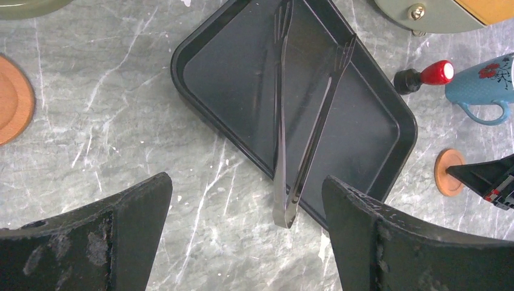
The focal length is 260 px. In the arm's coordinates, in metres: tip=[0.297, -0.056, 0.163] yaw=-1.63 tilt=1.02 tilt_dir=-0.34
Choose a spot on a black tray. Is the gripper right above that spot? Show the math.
Black tray: at (222, 60)
Where the gripper would land: (191, 171)
Gap right in the picture ≈ 0.031 m
Gap up in the picture ≈ 0.130 m
Picture right, in the arm's axes = (cos(yaw), sin(yaw)) = (cos(-1.63), sin(-1.63)) = (-0.059, -0.998)
Picture up, in the arm's axes = (-sin(yaw), cos(yaw)) = (0.998, -0.059)
Move = gap right · picture right + gap up · picture up = 0.031 · (-0.059, -0.998) + 0.130 · (0.998, -0.059) = (0.128, -0.039) m
Target = tip + move = (0.297, -0.056) + (0.128, -0.039) = (0.425, -0.095) m
Distance to move = √(0.128² + (-0.039)²) = 0.134 m
Lined up (within 0.02 m)? 0.134 ≥ 0.02, so no
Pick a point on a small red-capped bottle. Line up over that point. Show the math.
Small red-capped bottle: at (436, 75)
Where the gripper would land: (191, 171)
Gap right in the picture ≈ 0.336 m
Gap up in the picture ≈ 0.143 m
Picture right, in the arm's axes = (cos(yaw), sin(yaw)) = (cos(-1.63), sin(-1.63)) = (-0.059, -0.998)
Picture up, in the arm's axes = (-sin(yaw), cos(yaw)) = (0.998, -0.059)
Move = gap right · picture right + gap up · picture up = 0.336 · (-0.059, -0.998) + 0.143 · (0.998, -0.059) = (0.123, -0.344) m
Target = tip + move = (0.297, -0.056) + (0.123, -0.344) = (0.420, -0.400) m
Distance to move = √(0.123² + (-0.344)²) = 0.365 m
Lined up to begin with (within 0.02 m)? 0.365 ≥ 0.02, so no
